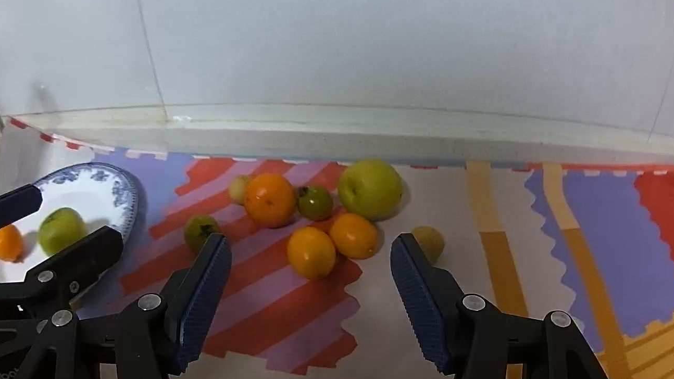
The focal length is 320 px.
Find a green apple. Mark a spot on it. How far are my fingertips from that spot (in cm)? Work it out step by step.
Where the fingertips would meet: at (313, 241), depth ≈ 12.9 cm
Green apple: at (371, 188), depth ≈ 22.8 cm
Ahead = object depth − fingertip depth = 22.8 − 12.9 = 9.9 cm
Right of the fingertips ≈ 4.3 cm
Down from the fingertips ≈ -1.1 cm
Total distance = √(ahead² + right² + down²) = √(9.9² + 4.3² + (-1.1)²) = 10.8 cm
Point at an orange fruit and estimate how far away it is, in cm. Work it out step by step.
Pixel: (270, 199)
Opposite edges: (265, 226), (274, 174)
Apparent span = √((274 − 265)² + (226 − 174)²) = 53 px
True span ≈ 4.1 cm
Depth = focal length × true span ÷ apparent span = 320 × 4.1 ÷ 53 = 24.8 cm
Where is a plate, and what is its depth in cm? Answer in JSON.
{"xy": [102, 192], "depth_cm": 28.5}
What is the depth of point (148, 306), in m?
0.07
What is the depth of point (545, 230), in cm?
21.7
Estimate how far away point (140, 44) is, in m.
0.28
